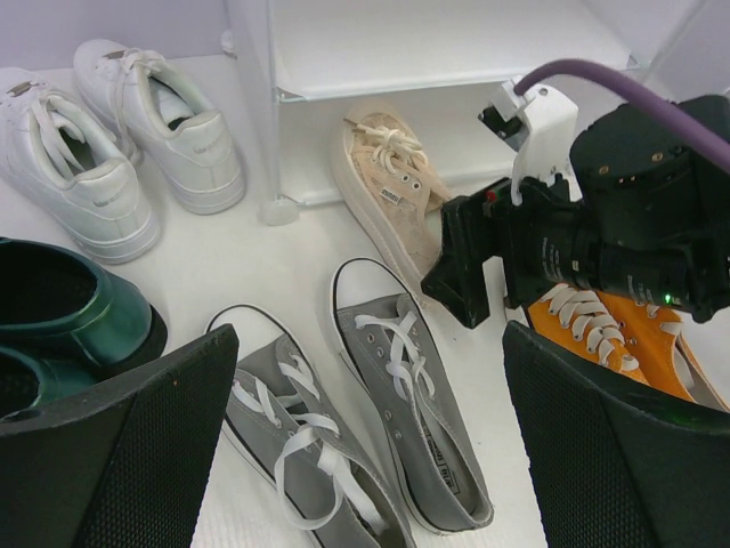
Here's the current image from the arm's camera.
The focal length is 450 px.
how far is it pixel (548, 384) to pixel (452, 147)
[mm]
501 millimetres
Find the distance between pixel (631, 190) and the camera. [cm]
21.1 centimetres
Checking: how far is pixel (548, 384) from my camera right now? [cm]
10.9 centimetres
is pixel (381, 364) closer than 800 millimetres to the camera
yes
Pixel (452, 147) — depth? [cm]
56.9 centimetres
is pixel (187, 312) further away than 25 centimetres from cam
yes
